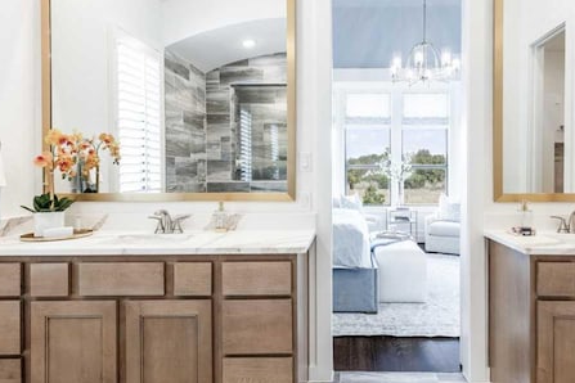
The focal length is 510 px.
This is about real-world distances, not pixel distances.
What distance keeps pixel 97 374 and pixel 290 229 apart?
1187mm

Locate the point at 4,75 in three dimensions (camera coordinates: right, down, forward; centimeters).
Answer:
(-150, -62, 285)

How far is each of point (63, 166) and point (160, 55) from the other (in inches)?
32.3

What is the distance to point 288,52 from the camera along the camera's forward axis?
292 cm

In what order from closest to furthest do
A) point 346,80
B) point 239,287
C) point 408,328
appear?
1. point 239,287
2. point 408,328
3. point 346,80

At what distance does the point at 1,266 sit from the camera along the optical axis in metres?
2.47

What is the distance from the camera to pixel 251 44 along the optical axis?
2959mm

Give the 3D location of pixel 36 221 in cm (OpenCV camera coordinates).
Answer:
(-128, 15, 276)

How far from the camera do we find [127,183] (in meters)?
3.07

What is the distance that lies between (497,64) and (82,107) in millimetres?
2390

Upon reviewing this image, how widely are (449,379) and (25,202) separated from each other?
2.64m

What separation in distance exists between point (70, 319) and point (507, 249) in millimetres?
2128

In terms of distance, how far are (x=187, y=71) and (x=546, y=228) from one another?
226 centimetres

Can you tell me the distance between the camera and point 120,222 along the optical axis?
3.08 metres

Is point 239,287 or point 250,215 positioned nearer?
point 239,287

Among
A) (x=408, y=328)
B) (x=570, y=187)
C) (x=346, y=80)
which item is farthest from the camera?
(x=346, y=80)

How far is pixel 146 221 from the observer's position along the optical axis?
10.0 feet

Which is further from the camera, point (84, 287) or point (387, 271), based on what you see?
point (387, 271)

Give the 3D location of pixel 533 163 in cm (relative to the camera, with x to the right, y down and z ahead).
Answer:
(141, -16, 284)

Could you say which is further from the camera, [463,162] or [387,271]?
[387,271]

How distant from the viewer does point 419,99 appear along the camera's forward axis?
760 cm

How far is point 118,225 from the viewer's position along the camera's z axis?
3.08 m

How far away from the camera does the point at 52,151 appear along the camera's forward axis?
307 centimetres
